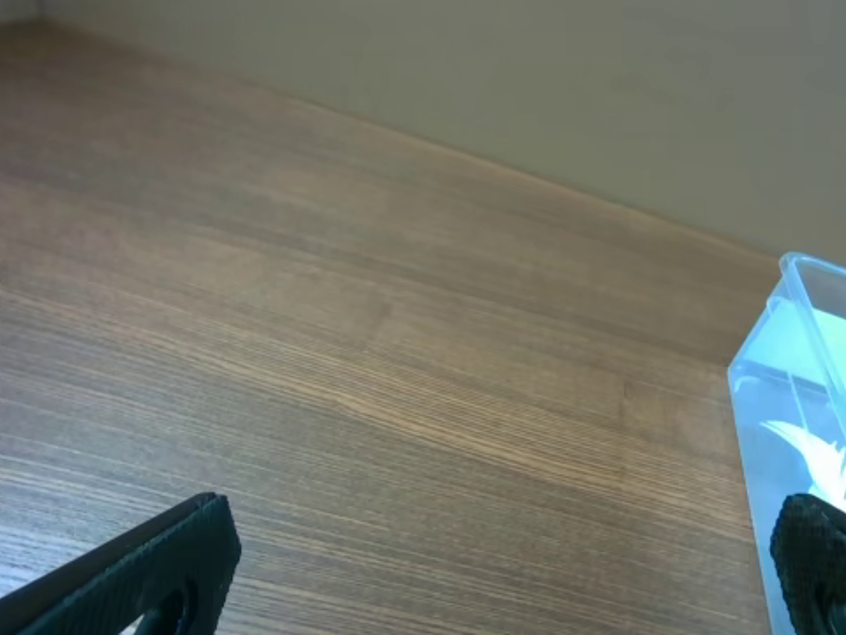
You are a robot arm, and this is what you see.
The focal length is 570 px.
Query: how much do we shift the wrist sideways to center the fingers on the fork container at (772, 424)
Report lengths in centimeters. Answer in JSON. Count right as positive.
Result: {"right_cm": 15.7}
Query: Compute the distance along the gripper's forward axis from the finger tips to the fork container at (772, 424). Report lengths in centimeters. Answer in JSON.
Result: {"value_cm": 20.7}
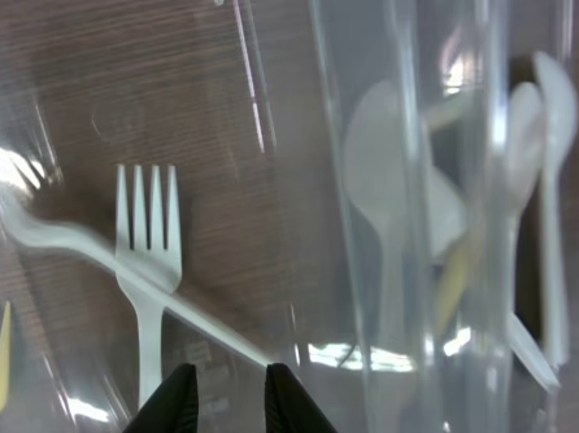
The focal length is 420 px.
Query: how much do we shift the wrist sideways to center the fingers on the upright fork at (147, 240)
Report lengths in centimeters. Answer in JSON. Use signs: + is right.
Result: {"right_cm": -3.7}
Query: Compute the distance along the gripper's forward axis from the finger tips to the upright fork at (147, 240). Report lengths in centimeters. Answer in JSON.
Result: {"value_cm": 9.1}
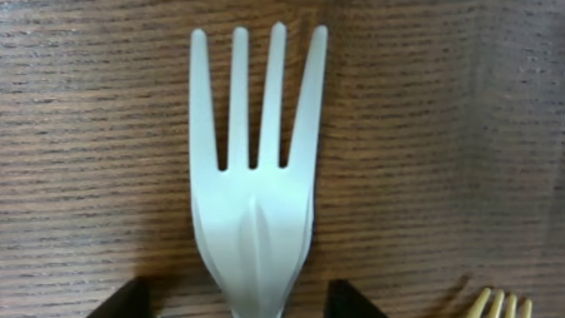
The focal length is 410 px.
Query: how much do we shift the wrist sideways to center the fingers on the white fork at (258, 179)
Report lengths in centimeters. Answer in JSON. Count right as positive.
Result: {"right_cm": 0.4}
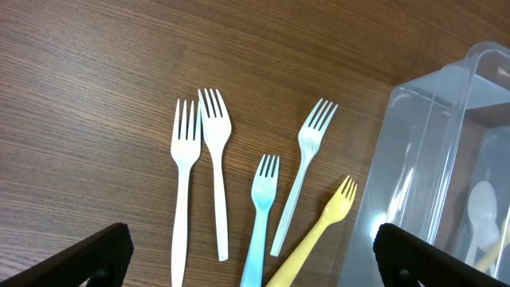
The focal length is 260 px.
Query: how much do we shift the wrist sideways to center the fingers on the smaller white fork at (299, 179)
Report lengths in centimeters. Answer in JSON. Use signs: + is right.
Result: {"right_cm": 4.6}
